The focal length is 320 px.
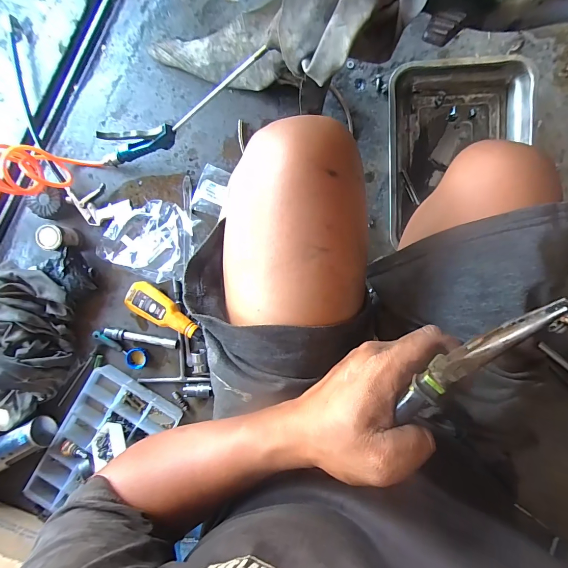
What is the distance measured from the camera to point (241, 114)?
0.628 metres

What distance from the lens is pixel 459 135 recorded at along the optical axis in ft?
2.003

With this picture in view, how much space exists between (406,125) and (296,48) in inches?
14.36

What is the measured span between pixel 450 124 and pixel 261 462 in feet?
2.190

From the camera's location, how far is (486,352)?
0.154 meters

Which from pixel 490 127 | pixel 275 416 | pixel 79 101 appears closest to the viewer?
pixel 275 416

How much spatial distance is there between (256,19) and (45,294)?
0.629 m

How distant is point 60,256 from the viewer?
0.626 metres

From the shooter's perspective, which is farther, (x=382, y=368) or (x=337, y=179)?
(x=337, y=179)

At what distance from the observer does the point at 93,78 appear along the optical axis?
0.648 metres

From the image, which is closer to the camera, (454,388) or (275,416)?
(275,416)

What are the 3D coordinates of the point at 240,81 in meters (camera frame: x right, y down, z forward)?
(-0.082, -0.386, 0.602)

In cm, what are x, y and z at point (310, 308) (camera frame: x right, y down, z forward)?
(2.3, 2.2, 27.9)

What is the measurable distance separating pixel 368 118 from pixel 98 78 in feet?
1.813

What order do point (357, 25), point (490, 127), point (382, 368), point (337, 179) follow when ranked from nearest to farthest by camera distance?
point (382, 368)
point (337, 179)
point (357, 25)
point (490, 127)

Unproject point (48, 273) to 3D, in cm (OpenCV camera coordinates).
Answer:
(-46.9, -2.1, 62.9)

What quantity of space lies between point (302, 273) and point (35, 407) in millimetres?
703

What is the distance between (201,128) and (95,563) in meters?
0.661

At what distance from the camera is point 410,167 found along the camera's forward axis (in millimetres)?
628

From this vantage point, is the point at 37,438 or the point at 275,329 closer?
the point at 275,329

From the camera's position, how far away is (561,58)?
581 millimetres

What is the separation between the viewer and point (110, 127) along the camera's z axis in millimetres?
637

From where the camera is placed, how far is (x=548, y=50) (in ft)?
1.904
